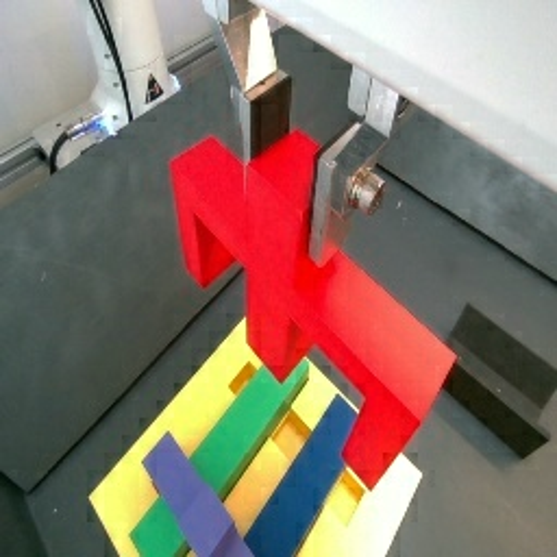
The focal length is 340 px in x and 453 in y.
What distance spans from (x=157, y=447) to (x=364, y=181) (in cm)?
26.9

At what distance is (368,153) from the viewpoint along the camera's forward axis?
11.3 cm

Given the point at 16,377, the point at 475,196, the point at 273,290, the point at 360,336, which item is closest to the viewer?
the point at 360,336

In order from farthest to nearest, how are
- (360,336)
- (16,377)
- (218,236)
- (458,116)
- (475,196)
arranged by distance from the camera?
1. (475,196)
2. (16,377)
3. (218,236)
4. (360,336)
5. (458,116)

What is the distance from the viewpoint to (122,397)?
429mm

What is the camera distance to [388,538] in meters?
0.305

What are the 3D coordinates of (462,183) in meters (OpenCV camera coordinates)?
(0.318, -0.122, 0.565)

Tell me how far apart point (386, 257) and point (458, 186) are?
0.540 feet

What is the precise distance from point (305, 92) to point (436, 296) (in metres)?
0.333

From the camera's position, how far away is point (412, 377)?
0.445 ft

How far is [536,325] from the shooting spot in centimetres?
47.4

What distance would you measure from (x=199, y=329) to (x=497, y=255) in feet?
1.544

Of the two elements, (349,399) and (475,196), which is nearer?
(349,399)

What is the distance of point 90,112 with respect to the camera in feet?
2.076

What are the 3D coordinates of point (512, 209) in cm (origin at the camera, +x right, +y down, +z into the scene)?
(37.8, -8.4, 53.0)

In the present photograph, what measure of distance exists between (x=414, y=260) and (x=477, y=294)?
3.77 inches

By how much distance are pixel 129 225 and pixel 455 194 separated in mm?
513

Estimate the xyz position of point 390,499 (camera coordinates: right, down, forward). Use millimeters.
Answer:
(112, 155, 320)

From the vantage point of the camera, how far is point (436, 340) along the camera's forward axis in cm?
14.5

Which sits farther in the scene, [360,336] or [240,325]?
[240,325]

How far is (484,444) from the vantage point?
396mm

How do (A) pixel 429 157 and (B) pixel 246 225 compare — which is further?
(A) pixel 429 157

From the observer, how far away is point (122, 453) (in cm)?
39.6
